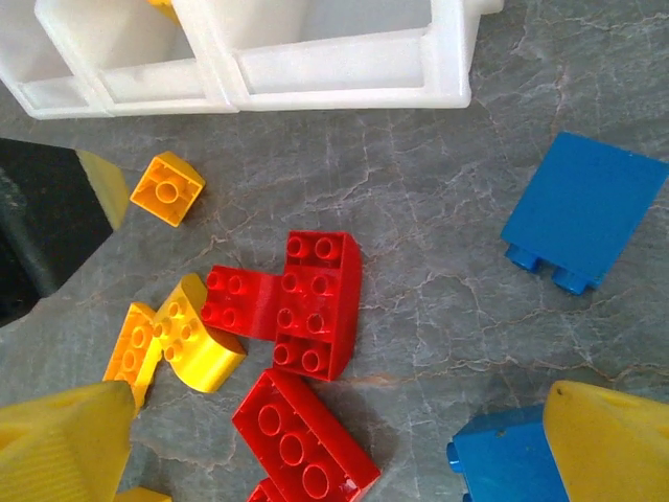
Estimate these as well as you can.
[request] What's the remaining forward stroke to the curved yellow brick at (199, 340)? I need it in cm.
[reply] Roughly 10 cm.
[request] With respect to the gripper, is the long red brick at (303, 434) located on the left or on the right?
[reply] Left.
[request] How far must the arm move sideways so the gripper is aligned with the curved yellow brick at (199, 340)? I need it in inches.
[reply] Left: 3 in.
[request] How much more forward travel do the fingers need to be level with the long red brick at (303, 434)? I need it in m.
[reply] Roughly 0.05 m.
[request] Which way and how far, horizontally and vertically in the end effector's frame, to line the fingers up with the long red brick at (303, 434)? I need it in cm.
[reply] Left: 2 cm; down: 7 cm.
